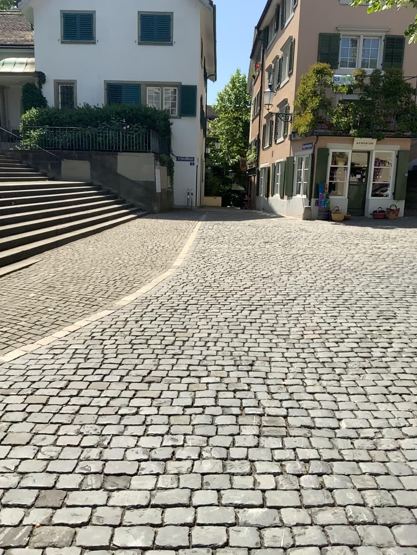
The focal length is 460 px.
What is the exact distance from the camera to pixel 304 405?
128 inches

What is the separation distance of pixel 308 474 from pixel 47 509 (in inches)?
53.1

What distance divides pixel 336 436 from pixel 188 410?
99 centimetres

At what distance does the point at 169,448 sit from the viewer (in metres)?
2.76

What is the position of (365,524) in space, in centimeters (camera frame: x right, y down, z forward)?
(72, 116, 215)

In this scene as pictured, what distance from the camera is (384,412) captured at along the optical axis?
10.4 ft

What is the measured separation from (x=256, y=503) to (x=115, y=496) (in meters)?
0.71

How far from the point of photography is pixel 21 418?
3.10m

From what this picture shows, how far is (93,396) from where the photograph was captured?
11.0 feet

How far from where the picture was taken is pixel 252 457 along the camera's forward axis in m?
2.66

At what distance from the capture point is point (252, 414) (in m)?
3.15

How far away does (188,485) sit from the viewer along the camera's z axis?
2424mm

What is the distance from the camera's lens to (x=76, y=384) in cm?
354

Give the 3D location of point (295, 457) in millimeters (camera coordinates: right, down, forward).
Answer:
(495, 1047, 2668)

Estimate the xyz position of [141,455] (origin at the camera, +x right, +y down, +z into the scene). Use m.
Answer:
(-0.40, 1.04, 2.69)
